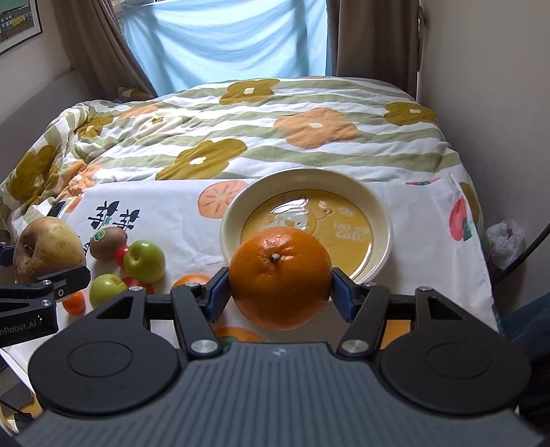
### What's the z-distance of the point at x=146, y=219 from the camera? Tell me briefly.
36.4 centimeters, roughly.

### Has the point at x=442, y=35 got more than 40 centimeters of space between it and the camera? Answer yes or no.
Yes.

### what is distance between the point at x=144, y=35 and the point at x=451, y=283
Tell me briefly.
The distance is about 188.8 centimeters.

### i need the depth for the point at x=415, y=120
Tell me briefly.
79.0 centimeters.

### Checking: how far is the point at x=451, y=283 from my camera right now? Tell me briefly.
Looks like 24.1 centimeters.

